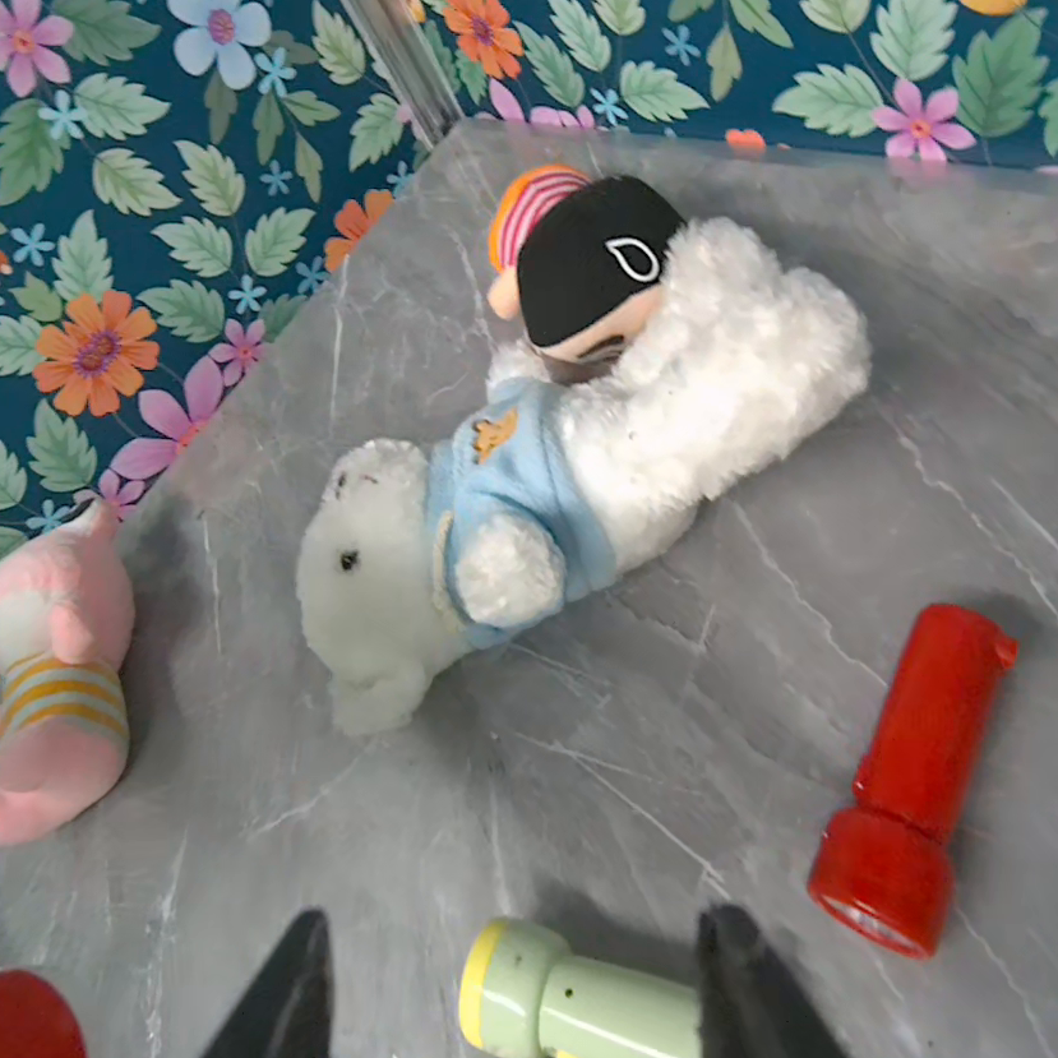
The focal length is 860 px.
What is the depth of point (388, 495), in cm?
41.8
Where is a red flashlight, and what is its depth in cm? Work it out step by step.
Pixel: (882, 876)
Endpoints: (866, 938), (960, 607)
Span in pixels = sqrt((960 - 866)^2 + (938 - 607)^2) = 344 px
Actual span: about 12.2 cm
Distance = focal length * actual span / span in pixels = 860 * 12.2 / 344 = 30.5 cm
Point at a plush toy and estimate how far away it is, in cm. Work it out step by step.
Pixel: (508, 481)
Endpoints: (305, 635), (831, 285)
Span in pixels = sqrt((831 - 305)^2 + (635 - 285)^2) = 632 px
Actual span: about 28.7 cm
Distance = focal length * actual span / span in pixels = 860 * 28.7 / 632 = 39.1 cm
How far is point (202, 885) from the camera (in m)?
0.471
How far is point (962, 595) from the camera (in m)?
0.379
